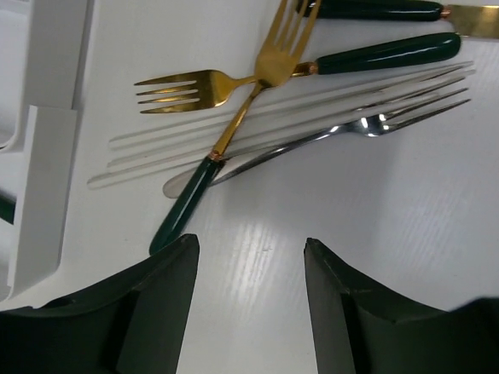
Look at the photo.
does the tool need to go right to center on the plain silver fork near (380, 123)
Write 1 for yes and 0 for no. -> 1
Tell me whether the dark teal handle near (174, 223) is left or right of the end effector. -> left
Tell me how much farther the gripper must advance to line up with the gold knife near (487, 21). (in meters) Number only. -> 0.121
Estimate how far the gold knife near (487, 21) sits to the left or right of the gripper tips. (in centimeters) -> 13.3 right
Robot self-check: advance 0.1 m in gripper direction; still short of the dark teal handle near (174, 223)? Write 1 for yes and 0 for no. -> 0
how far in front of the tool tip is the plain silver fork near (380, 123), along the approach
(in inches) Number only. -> 3.5
